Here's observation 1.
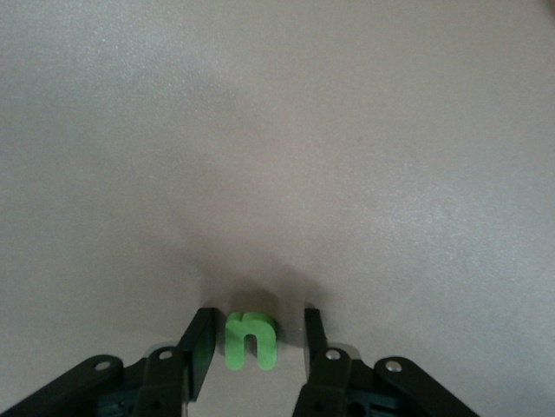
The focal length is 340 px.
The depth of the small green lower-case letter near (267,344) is 14.8 cm.
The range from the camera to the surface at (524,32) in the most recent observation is 14.0 cm.
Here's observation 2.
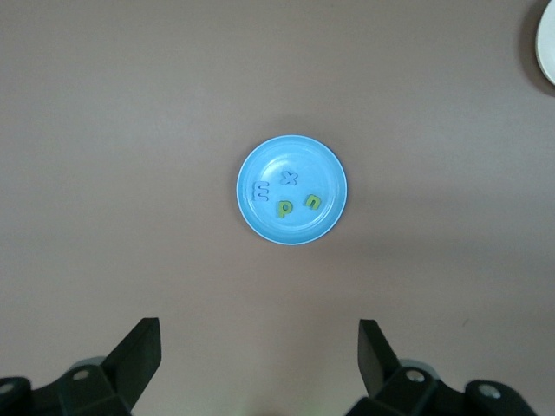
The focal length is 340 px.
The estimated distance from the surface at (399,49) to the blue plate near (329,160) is 23.1 cm.
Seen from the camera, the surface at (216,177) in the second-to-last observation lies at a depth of 14.6 cm.
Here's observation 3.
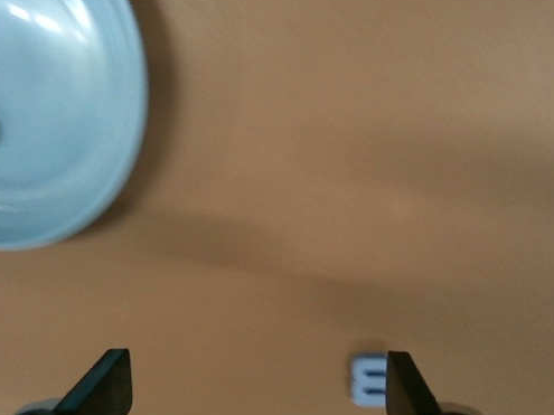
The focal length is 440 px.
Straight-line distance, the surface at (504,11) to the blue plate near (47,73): 24.6 cm.
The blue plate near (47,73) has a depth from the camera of 24.4 cm.
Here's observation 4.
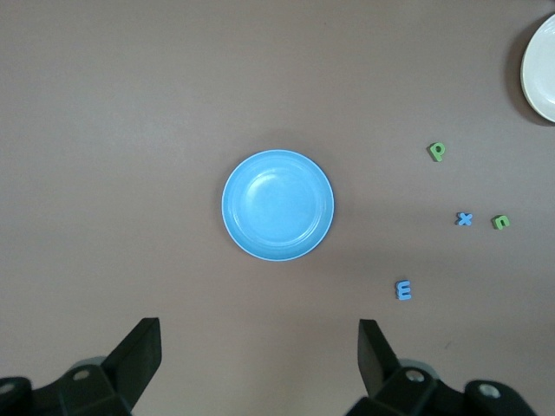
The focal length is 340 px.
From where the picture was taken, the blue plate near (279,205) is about 61.9 cm away.
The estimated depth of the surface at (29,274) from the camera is 62.7 cm.
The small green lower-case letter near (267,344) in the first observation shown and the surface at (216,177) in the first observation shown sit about 7.7 cm from each other.
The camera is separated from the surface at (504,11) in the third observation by 21.5 cm.
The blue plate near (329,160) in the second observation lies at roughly 60.7 cm from the camera.
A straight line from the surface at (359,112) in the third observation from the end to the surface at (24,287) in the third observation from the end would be 73.9 cm long.
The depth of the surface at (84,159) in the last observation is 60.3 cm.
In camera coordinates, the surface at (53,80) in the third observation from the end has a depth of 60.4 cm.
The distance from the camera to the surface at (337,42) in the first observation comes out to 13.9 cm.
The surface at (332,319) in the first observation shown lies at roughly 15.5 cm from the camera.
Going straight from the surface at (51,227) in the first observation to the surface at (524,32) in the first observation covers 21.9 cm.
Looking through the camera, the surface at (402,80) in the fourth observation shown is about 60.0 cm away.
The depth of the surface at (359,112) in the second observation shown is 61.0 cm.
